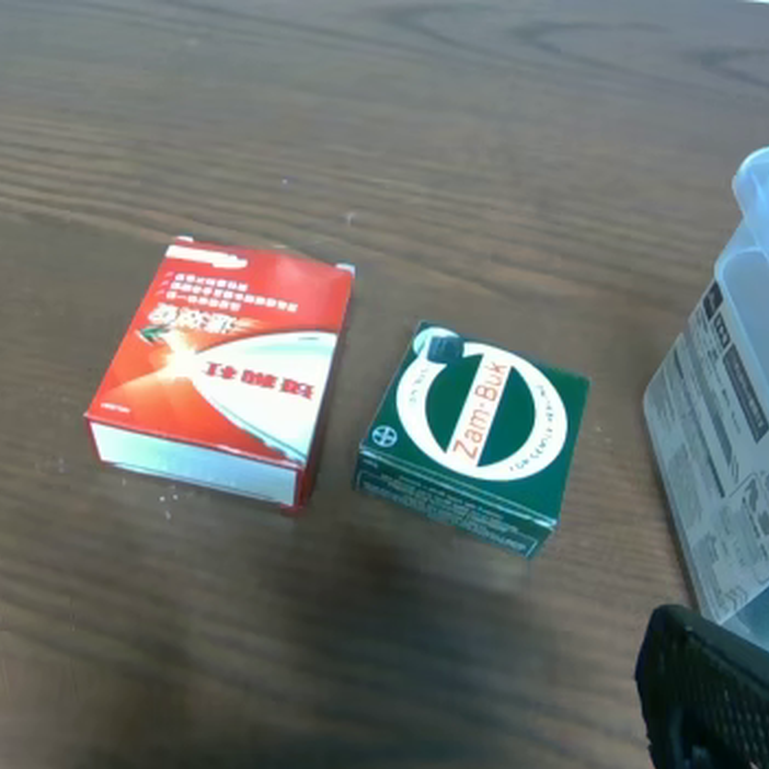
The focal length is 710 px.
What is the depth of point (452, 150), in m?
0.367
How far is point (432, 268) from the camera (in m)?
0.312
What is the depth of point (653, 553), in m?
0.233
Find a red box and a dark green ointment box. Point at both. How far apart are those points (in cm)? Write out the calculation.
Red box: pixel (204, 412), depth: about 22.3 cm
Dark green ointment box: pixel (472, 430), depth: about 22.7 cm
Offset across the image: about 8.5 cm
Depth offset = 22.7 - 22.3 = 0.4 cm
Straight-line distance = sqrt(offset across the image^2 + depth offset^2) = sqrt(8.5^2 + 0.4^2) = 8.5 cm
